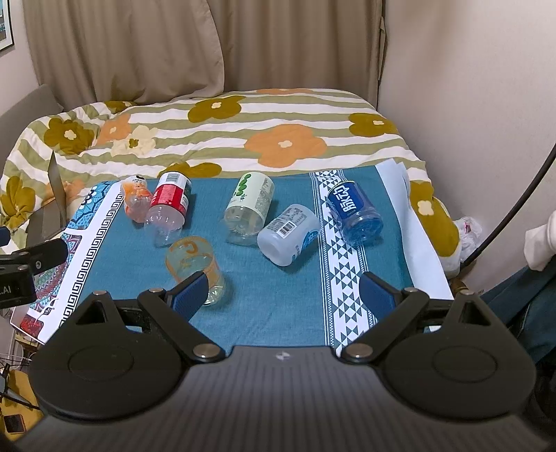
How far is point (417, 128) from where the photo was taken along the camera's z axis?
101.1 centimetres

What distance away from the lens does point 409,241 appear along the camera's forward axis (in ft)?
1.096

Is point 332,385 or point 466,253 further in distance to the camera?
point 466,253

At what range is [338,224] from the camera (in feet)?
1.247

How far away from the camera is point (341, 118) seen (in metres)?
1.054

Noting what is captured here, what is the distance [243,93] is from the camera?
125.6 centimetres

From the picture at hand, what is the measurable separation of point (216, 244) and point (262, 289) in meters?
0.109

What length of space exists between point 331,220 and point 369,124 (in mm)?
740

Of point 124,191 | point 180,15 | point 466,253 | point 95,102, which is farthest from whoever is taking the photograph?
point 95,102

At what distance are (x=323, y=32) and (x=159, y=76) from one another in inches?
38.46

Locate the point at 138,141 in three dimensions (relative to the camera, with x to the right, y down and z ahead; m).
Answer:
(-0.656, -0.327, 1.022)

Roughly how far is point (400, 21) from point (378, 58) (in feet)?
1.012

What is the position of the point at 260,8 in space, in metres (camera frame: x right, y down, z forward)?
(-0.112, -1.092, 1.061)

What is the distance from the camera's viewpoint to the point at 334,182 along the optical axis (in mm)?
490

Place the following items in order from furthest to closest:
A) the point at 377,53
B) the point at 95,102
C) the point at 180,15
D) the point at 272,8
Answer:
the point at 95,102 > the point at 377,53 > the point at 272,8 > the point at 180,15

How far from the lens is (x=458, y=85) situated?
2.199ft

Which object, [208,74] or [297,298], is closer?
[297,298]

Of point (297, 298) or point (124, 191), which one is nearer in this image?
point (297, 298)

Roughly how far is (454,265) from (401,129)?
837 millimetres

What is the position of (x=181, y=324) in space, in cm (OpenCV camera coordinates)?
(-3.0, 3.3, 6.7)

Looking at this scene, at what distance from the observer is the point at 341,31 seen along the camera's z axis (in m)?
1.179

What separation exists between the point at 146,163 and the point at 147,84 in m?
0.789

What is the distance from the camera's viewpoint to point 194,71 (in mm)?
1235
